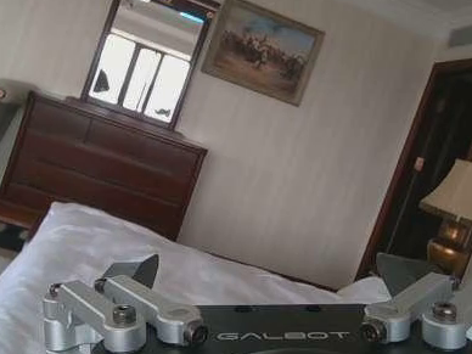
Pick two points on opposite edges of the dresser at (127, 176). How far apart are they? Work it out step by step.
Physical size ≈ 112.9 cm
Edge pixels: (16, 142), (190, 196)
Apparent size = √((190 - 16)² + (196 - 142)²) = 182 px
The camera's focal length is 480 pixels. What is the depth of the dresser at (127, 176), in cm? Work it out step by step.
Distance from the camera = focal length · physical size / apparent size = 480 · 112.9 / 182 = 297.8 cm
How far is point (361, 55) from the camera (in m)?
3.76
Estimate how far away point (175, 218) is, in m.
3.17
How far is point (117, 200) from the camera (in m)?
3.09
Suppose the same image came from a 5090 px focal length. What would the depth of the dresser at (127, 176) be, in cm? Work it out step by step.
Distance from the camera = focal length · physical size / apparent size = 5090 · 112.9 / 182 = 3157.5 cm
